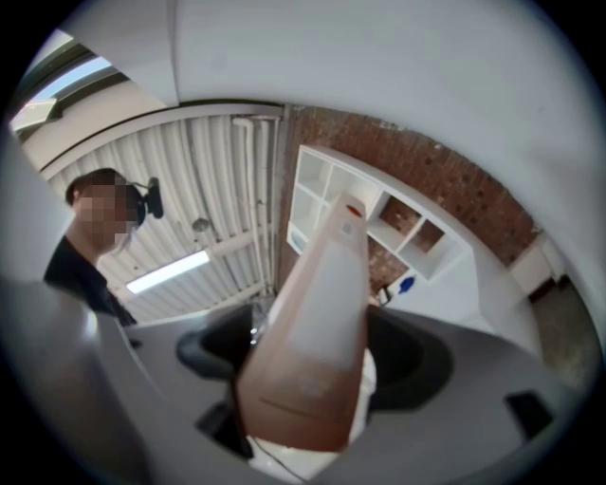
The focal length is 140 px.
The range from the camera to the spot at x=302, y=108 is 107.4 centimeters.
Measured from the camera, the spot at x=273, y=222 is 225.4 centimeters away.
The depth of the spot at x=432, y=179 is 61.9 centimeters.
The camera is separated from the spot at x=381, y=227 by 84.9 centimeters.
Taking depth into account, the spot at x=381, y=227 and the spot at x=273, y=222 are 172.9 centimeters apart.
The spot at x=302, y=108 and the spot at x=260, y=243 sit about 199.7 centimeters from each other.
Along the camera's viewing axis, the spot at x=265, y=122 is 112.1 centimeters out.
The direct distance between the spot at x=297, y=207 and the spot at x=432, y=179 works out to 108.3 centimeters.
